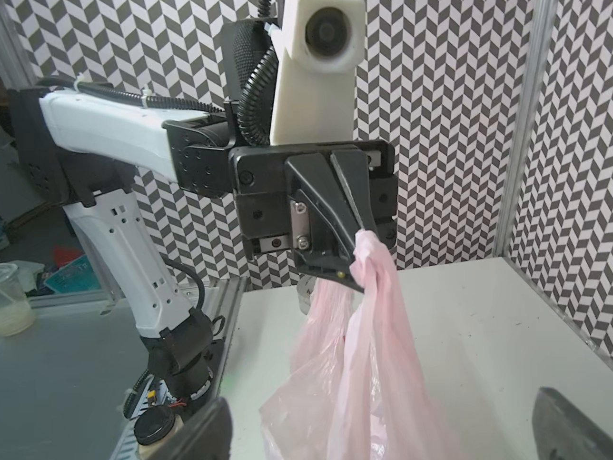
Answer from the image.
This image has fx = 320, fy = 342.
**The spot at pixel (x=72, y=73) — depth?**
0.697 meters

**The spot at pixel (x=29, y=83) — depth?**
0.701 meters

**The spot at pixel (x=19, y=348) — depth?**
0.778 meters

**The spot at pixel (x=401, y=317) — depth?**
0.114 meters

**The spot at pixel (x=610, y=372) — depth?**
0.470 meters

